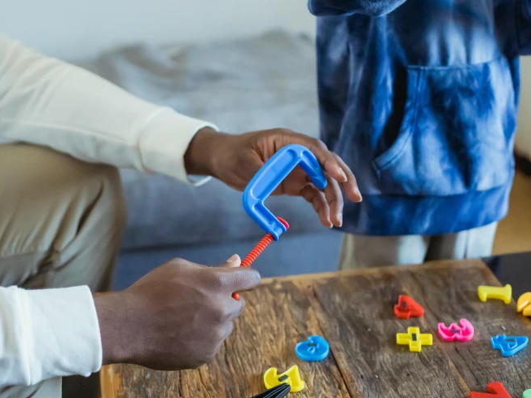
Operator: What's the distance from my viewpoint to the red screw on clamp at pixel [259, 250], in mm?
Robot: Looks like 1047 mm.
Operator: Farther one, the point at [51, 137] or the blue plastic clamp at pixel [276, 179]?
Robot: The farther one is the point at [51, 137].
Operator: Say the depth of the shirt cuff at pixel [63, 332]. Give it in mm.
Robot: Looks like 971 mm.
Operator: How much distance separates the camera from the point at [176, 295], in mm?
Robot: Estimated at 1000 mm.
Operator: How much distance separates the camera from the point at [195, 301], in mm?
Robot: About 996 mm.
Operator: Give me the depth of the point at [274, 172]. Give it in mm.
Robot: The depth is 1106 mm.
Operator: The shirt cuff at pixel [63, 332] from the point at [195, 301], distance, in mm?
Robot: That's roughly 136 mm.
